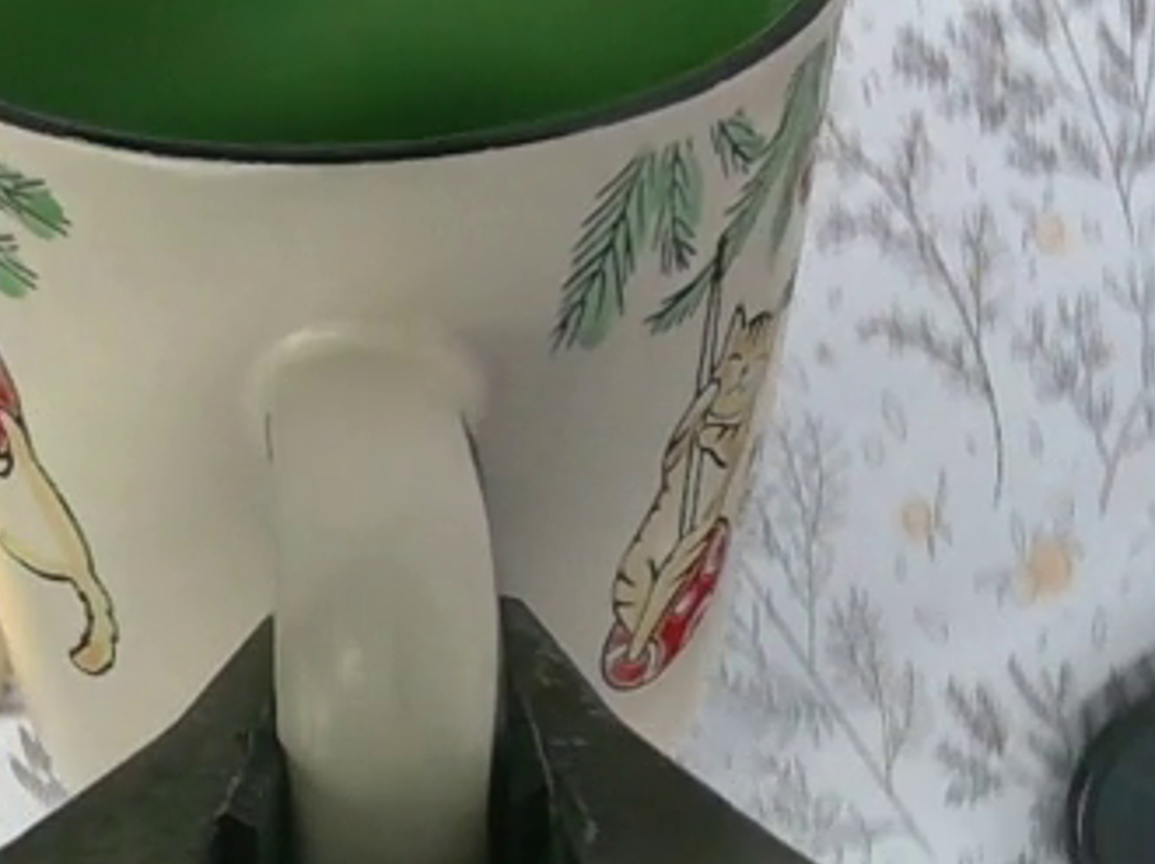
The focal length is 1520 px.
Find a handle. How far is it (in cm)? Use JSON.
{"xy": [369, 400], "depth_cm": 11.6}
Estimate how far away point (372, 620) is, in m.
0.10
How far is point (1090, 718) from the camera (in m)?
0.43
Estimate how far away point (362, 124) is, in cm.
21.3
